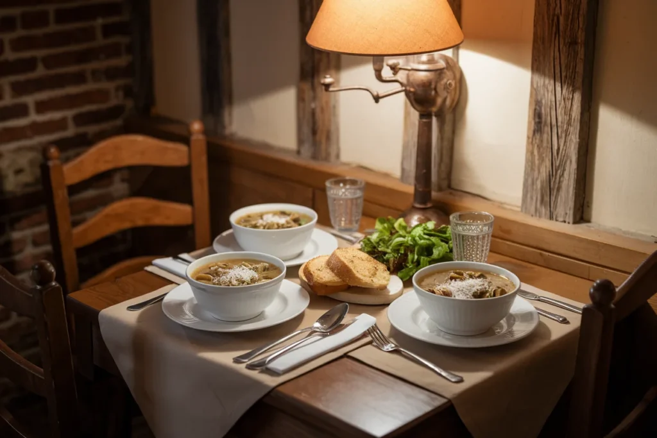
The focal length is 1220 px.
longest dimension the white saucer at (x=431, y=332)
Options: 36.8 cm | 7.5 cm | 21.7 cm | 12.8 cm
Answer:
21.7 cm
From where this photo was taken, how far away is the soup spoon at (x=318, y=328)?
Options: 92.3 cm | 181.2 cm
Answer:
181.2 cm
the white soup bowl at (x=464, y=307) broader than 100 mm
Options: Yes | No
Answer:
Yes
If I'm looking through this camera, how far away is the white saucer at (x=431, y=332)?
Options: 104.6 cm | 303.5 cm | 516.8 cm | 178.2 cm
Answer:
178.2 cm
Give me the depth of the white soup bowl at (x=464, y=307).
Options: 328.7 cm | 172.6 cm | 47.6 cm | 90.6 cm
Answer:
172.6 cm
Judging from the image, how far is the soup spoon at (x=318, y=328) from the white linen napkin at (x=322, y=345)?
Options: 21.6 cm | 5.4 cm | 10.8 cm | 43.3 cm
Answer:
5.4 cm
